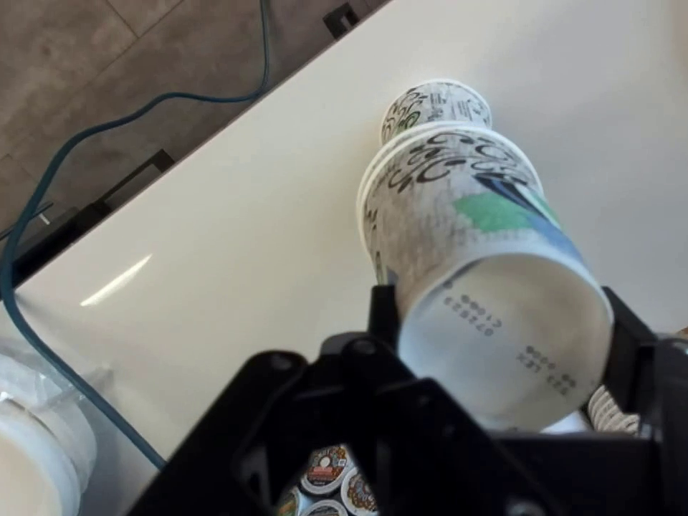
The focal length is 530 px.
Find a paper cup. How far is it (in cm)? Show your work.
Location: (504, 309)
Edge pixels: (402, 324), (563, 234)
Size in pixels = √((563 - 402)² + (324 - 234)²) = 184 px
Actual size ≈ 5.3 cm
Depth = focal length · actual size / size in pixels = 530 · 5.3 / 184 = 15.3 cm
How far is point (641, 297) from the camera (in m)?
0.48
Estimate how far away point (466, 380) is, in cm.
15.5
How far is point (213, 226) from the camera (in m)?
0.45
